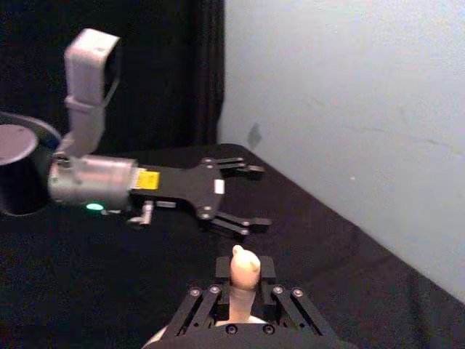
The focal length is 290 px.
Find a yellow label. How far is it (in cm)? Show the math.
Position in the image: (147, 178)
Edges: (137, 179), (158, 181)
Span in the image = sqrt((158 - 137)^2 + (181 - 179)^2) = 21 px
Physical span ≈ 2.2 cm
Depth = focal length * physical span / span in the image = 290 * 2.2 / 21 = 30.4 cm
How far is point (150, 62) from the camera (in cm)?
82.2
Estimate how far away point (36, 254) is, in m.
0.376
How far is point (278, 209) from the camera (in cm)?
53.7
